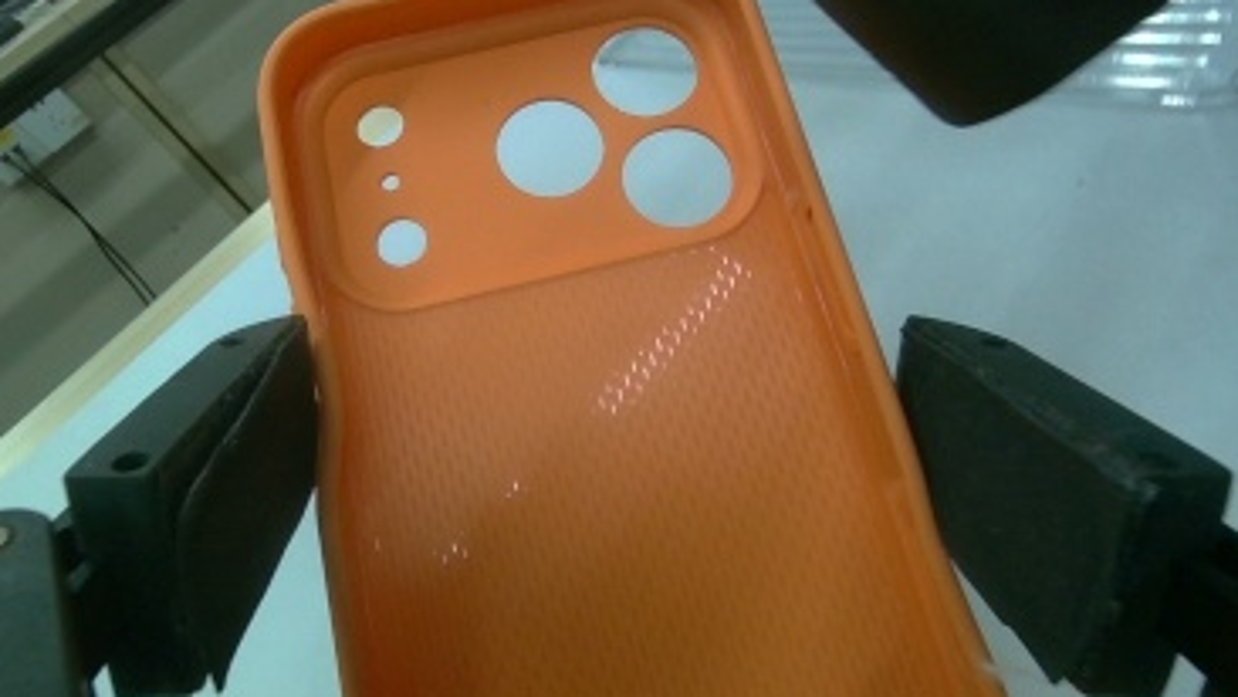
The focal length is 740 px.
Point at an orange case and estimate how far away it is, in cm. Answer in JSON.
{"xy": [627, 526], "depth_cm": 8.9}
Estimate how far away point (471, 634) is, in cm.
8.7
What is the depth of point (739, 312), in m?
0.10
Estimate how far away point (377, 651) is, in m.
0.09
